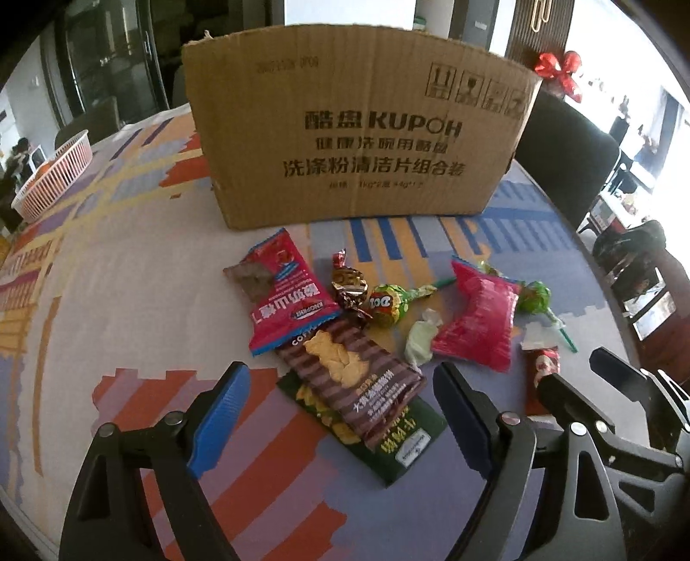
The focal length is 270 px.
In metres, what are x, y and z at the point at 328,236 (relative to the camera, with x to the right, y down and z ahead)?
(-0.011, -0.044, 0.202)

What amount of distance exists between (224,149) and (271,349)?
0.125 metres

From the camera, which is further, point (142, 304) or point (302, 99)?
point (142, 304)

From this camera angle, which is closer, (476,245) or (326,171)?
(326,171)

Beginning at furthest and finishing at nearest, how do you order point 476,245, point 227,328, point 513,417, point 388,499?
point 476,245 → point 227,328 → point 388,499 → point 513,417

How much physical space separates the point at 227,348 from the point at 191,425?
0.294 ft

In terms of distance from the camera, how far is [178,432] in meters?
0.062

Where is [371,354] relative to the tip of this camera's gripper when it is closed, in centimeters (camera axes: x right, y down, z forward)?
(1.6, -0.3, 0.5)

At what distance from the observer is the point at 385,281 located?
18.3cm

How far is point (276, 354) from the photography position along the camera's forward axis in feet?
0.500

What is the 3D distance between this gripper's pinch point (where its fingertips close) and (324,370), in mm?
10

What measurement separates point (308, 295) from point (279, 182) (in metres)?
0.081

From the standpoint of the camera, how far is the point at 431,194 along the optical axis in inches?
7.59

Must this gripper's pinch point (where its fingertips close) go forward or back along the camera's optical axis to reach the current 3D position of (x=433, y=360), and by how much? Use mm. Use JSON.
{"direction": "forward", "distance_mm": 22}

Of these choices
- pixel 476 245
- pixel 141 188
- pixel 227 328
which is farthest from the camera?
pixel 141 188

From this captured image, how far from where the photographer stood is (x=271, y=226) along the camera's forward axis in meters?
0.203

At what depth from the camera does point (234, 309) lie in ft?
0.548

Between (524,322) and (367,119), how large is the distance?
18.1 cm

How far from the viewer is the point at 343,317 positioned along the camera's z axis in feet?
0.498

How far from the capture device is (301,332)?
5.70 inches

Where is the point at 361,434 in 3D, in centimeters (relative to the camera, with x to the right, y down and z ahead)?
(0.9, 6.6, 11.1)

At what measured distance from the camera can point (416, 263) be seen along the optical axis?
192 mm

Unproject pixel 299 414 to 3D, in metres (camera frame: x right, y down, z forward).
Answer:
(-0.023, 0.067, 0.135)

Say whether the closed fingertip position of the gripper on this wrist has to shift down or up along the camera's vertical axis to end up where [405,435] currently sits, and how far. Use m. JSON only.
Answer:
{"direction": "down", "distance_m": 0.037}

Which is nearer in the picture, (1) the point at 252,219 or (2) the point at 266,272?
(2) the point at 266,272

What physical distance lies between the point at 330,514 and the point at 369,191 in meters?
0.211

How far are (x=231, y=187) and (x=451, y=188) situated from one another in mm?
167
